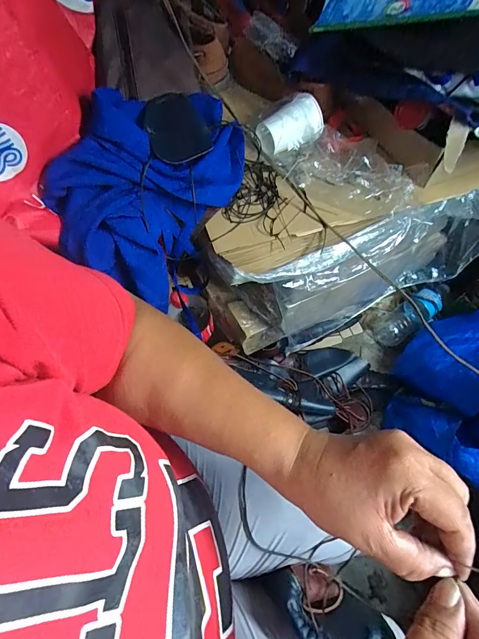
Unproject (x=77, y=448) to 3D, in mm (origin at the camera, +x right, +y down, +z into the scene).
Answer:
(-80, 63, 176)

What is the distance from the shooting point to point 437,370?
0.71 metres

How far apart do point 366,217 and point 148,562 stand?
1.652 feet

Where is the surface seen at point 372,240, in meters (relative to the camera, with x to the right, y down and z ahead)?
(0.209, -0.124, 0.563)

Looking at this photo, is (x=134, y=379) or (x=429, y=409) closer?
(x=134, y=379)

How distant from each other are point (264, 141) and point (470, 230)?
0.40 meters

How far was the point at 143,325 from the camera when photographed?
0.971ft

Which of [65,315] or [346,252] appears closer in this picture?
[65,315]

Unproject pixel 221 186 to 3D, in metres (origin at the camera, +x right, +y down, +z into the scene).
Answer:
(-0.025, -0.182, 0.490)

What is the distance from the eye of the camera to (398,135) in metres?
0.54

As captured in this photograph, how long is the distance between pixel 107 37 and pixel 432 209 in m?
0.56

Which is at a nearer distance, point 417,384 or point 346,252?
point 346,252

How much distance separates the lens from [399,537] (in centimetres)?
21.4

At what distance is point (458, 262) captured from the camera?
652mm

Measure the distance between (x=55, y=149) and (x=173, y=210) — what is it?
0.16 m

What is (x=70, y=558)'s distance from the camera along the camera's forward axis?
151 mm

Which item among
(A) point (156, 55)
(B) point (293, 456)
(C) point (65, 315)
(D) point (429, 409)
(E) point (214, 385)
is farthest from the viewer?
(D) point (429, 409)

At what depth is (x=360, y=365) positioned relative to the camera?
84.7 centimetres

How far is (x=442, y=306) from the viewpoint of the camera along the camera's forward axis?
92.2 cm

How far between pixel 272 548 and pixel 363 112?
23.50 inches

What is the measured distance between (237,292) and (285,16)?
0.54 meters

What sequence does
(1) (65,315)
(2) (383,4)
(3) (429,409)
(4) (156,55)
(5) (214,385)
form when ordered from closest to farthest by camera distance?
(1) (65,315) → (5) (214,385) → (2) (383,4) → (4) (156,55) → (3) (429,409)

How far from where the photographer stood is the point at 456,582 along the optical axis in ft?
0.70
